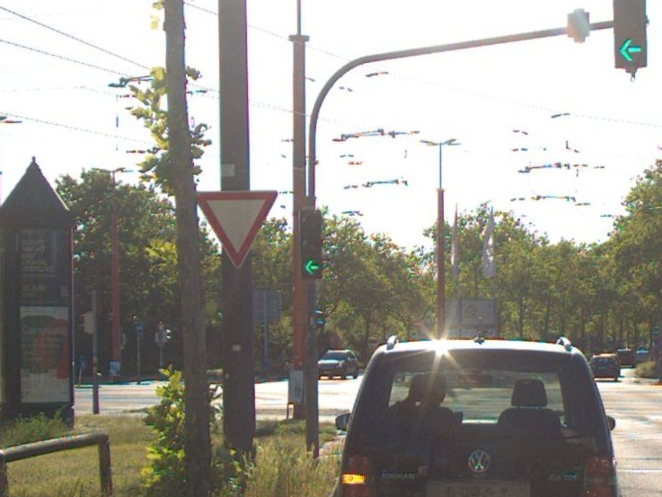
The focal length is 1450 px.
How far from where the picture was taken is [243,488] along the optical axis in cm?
1375

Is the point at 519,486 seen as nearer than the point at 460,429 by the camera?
Yes

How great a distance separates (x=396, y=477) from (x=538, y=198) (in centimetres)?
2921

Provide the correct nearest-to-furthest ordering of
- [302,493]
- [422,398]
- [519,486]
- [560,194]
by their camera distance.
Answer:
[519,486]
[422,398]
[302,493]
[560,194]

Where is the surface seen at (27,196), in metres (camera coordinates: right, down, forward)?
(-6.23, -1.00, 30.99)

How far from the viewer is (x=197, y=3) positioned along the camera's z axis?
12.8m

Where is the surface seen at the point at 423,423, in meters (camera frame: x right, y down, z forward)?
(0.62, 1.12, 9.71)

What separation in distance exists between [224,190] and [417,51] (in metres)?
4.12

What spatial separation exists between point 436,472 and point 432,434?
1.77 m

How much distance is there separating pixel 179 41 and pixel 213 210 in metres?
2.48

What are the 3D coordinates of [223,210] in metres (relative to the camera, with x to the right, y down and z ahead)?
(-1.06, -0.35, 14.69)

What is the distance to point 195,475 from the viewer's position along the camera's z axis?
12.5m

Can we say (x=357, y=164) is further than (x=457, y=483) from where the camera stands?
Yes

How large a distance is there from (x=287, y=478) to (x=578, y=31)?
6406 mm

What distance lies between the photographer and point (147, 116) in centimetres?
1256

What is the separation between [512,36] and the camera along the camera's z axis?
17.6m

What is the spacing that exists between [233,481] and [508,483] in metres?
5.18

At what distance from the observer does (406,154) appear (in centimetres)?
3277

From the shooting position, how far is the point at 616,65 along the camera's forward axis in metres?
16.8

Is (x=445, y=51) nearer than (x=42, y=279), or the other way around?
(x=445, y=51)

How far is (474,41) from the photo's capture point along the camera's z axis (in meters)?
17.7

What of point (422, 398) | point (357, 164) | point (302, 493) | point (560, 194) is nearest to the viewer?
point (422, 398)

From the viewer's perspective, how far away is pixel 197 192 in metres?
12.7
